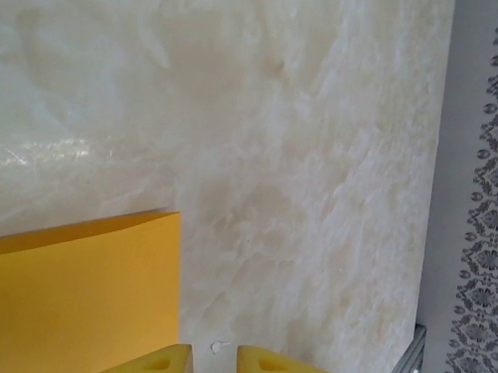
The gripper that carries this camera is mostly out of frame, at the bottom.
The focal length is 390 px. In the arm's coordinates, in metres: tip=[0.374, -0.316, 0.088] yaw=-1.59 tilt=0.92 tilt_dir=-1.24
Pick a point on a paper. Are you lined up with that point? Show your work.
Paper: pixel (10, 317)
Going straight down, the gripper lands at: (74, 300)
Offset right in the picture ≈ -0.021 m
Offset up in the picture ≈ 0.001 m
Picture right, in the arm's axes = (cos(yaw), sin(yaw)) = (cos(-1.59), sin(-1.59)) = (-0.019, -1.000)
Picture up, in the arm's axes = (-sin(yaw), cos(yaw)) = (1.000, -0.019)
Move = offset right · picture right + offset up · picture up = -0.021 · (-0.019, -1.000) + 0.001 · (1.000, -0.019) = (0.001, 0.021) m
New position = tip + move = (0.374, -0.316) + (0.001, 0.021) = (0.375, -0.295) m
Length of the move = √(0.001² + 0.021²) = 0.021 m
Lined up (within 0.02 m)? 0.021 ≥ 0.02, so no
